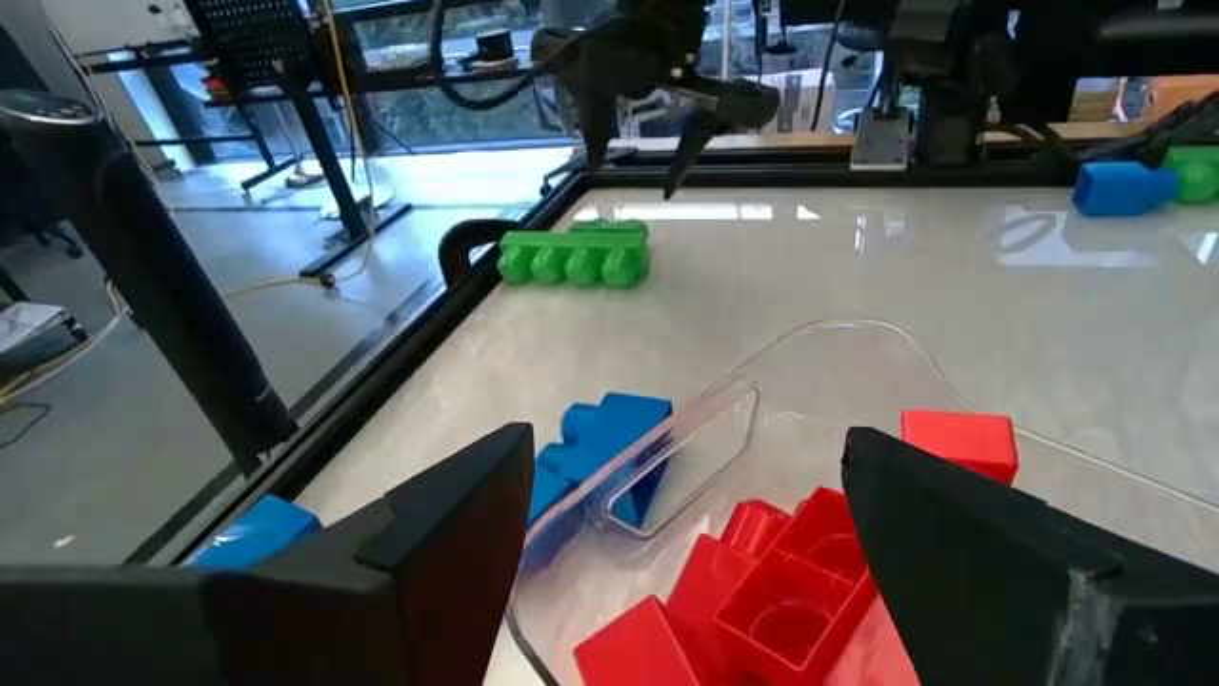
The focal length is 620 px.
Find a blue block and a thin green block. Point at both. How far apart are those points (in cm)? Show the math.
Blue block: at (1124, 189), depth: about 45.9 cm
Thin green block: at (1191, 161), depth: about 46.0 cm
Gap in the image plane: about 5.4 cm
Depth gap = 46.0 - 45.9 = 0.1 cm
Straight-line distance = sqrt(gap in the image plane^2 + depth gap^2) = sqrt(5.4^2 + 0.1^2) = 5.4 cm
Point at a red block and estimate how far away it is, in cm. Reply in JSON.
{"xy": [640, 650], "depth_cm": 18.6}
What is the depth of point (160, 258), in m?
1.123
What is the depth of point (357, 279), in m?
2.523
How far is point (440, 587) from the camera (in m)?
0.070
